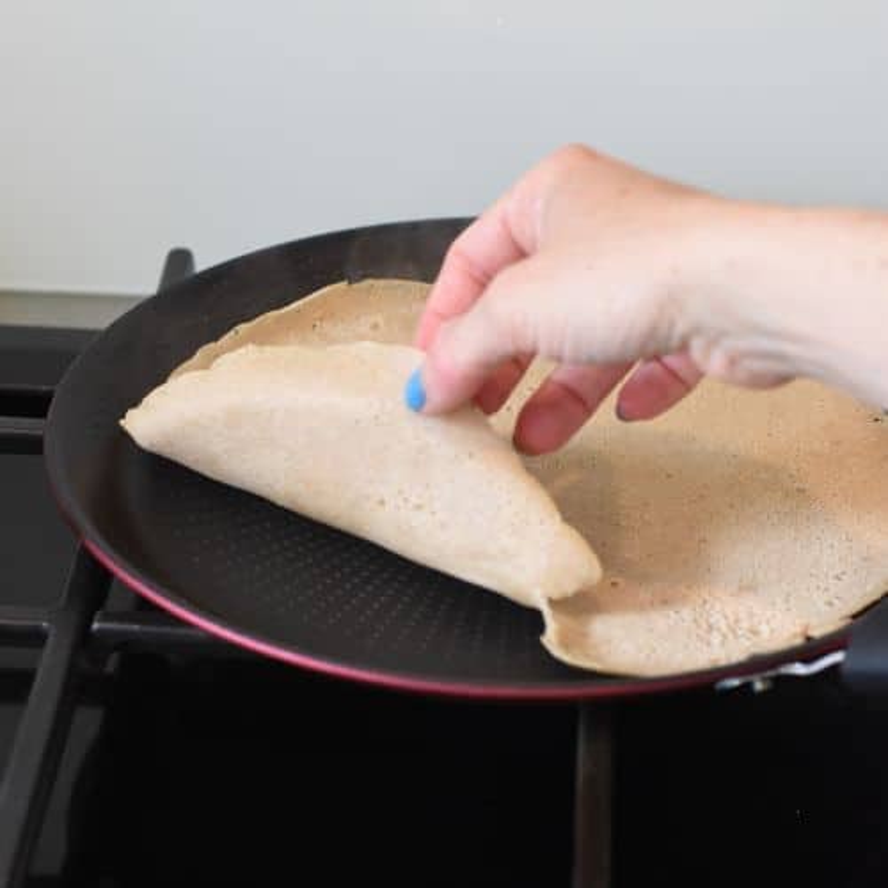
Operator: If I drew a straight line from pixel (853, 141) to the crepe at (368, 460), how long would it be?
Robot: 27.8 centimeters
Operator: Which object, pixel (853, 141) or the crepe at (368, 460), has more distance to the camera?
Robot: pixel (853, 141)
Operator: Can you tell how far pixel (50, 150) is from the camera?
Robot: 80.4 centimeters
Operator: Estimate depth: pixel (345, 613).
Robot: 62.2 centimeters
Operator: I want to know how far pixel (579, 333) is from the camera.
Robot: 56.3 centimeters
